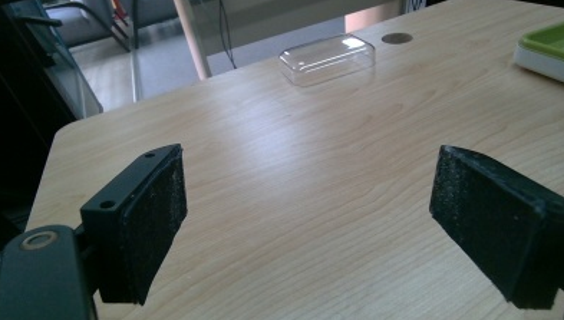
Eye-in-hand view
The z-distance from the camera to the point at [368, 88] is 403 mm.
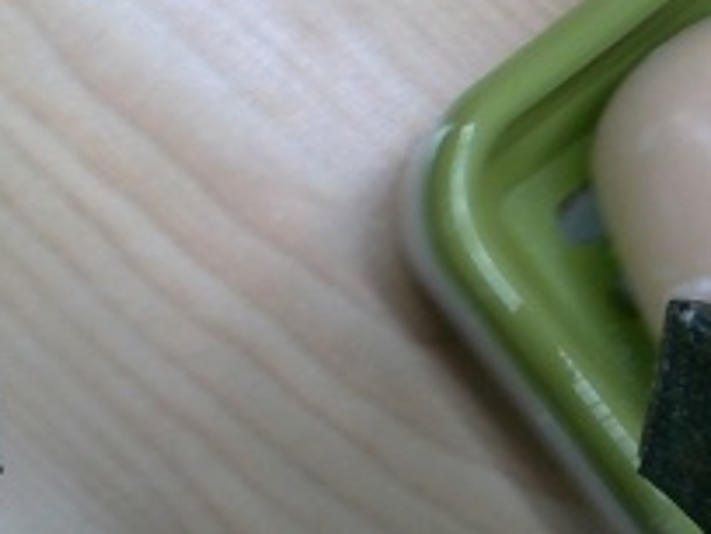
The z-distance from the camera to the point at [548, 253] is 152 mm.
